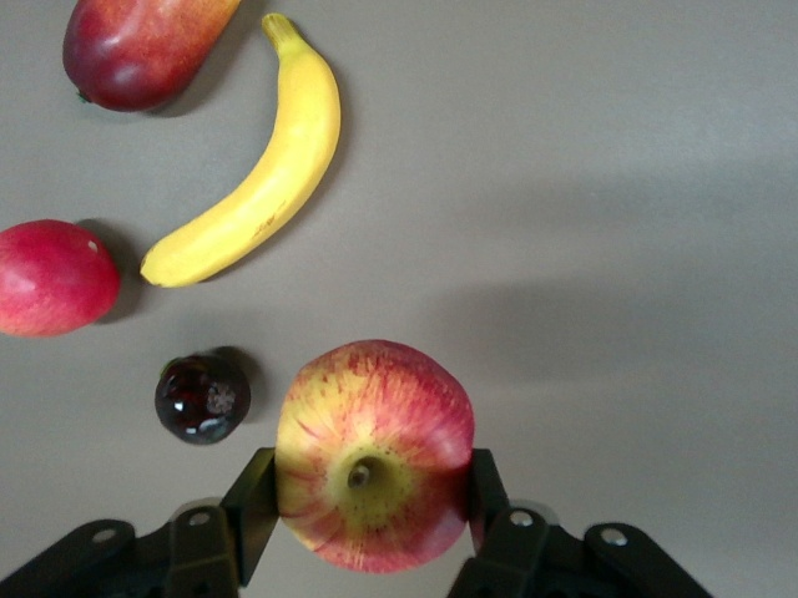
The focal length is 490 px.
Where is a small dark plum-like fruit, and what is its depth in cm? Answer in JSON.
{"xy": [202, 398], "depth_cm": 31.0}
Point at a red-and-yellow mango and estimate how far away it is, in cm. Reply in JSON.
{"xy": [144, 50], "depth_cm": 26.6}
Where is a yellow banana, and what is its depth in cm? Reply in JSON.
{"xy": [256, 175], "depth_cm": 28.9}
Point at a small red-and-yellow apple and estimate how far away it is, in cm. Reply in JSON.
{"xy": [374, 411], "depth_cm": 14.1}
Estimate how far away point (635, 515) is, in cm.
36.3
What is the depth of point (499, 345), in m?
0.341
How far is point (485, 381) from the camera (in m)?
0.347
